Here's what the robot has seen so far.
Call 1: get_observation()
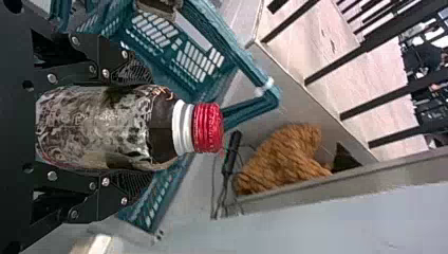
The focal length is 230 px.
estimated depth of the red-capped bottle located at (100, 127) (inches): 5
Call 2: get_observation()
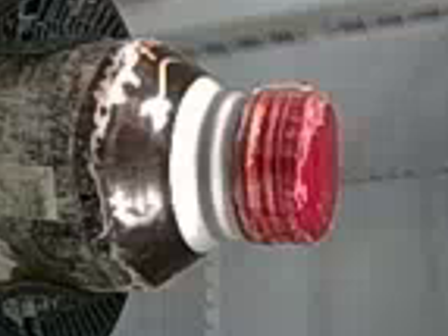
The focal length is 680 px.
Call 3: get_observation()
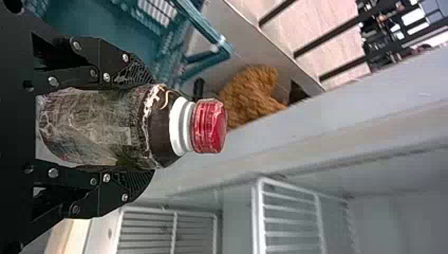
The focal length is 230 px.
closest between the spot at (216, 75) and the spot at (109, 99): spot at (109, 99)
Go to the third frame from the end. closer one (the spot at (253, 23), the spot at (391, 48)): spot at (253, 23)
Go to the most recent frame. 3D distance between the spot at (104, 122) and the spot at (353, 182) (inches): 14
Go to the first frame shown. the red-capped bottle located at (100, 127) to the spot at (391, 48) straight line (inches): 184
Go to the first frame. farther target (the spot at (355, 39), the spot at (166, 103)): spot at (355, 39)
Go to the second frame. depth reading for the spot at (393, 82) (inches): 12
